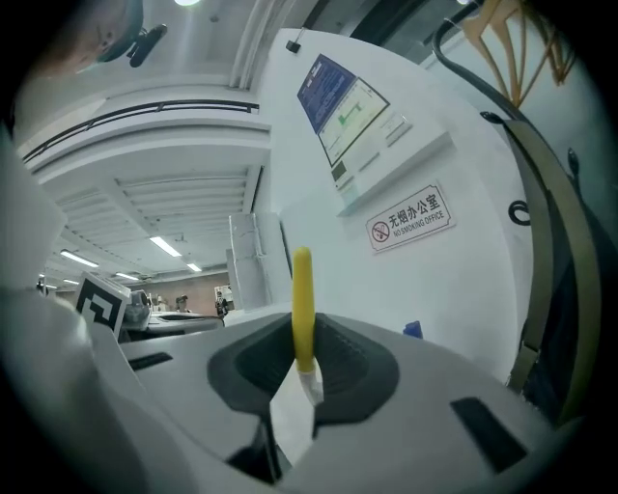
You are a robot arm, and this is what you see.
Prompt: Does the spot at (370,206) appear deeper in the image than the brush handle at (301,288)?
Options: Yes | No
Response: Yes

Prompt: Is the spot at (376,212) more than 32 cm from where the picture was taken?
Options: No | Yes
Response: Yes

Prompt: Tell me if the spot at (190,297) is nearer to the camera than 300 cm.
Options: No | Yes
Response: No

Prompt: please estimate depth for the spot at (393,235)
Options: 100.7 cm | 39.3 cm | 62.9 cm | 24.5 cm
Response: 39.3 cm

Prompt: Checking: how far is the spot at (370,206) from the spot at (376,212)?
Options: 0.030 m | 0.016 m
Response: 0.030 m

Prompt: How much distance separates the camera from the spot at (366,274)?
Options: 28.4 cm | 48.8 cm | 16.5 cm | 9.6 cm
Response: 48.8 cm

